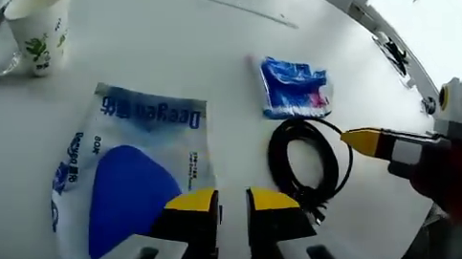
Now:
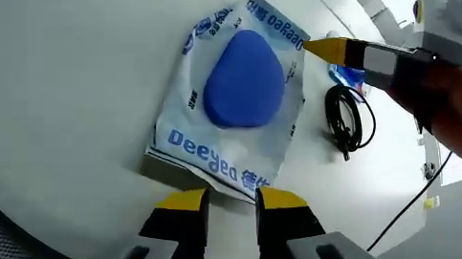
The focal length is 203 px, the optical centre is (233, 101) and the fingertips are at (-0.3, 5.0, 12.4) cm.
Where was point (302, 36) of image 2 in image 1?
[194, 107]
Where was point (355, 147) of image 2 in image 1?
[330, 196]
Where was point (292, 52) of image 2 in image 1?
[186, 136]
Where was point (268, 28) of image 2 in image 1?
[140, 123]
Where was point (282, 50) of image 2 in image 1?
[172, 141]
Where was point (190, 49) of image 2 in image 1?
[58, 220]
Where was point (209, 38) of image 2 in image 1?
[73, 187]
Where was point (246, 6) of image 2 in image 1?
[102, 109]
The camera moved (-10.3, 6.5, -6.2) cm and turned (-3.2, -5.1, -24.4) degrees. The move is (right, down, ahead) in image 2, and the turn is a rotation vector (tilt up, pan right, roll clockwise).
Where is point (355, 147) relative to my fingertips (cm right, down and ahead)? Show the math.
Same point in image 1: (330, 196)
Lens distortion: too large to triangulate
Depth by eye ≈ 24.9 cm
Right of the camera ≈ 17.7 cm
Down from the camera ≈ 6.8 cm
Offset = (right, down, depth) - fingertips = (17.7, 6.8, 24.9) - (-0.3, 5.0, 12.4) = (18.0, 1.8, 12.5) cm
Would closing now pinch that exact spot? no
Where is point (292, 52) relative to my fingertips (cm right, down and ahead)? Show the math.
Same point in image 1: (186, 136)
Lens distortion: small
Without the rotation = (186, 136) rotated by (3.2, 5.1, 24.4) degrees = (197, 106)
Parallax in x = 197 - 292 = -95 px
Pixels from centre = 197 - 233 = -36 px
Depth = (focal length * move right - pixels from centre * move ahead) / parallax = (203 * (-10.3) - (-36) * (-6.2)) / (-95) = (-2090.9 - 223.2) / (-95) = -2314.1 / (-95) = 24.4 cm
Right of the camera ≈ 7.5 cm
Down from the camera ≈ -6.2 cm
Offset = (right, down, depth) - fingertips = (7.5, -6.2, 24.4) - (-0.3, 5.0, 12.4) = (7.8, -11.2, 12.0) cm
Would closing now pinch that exact spot? no
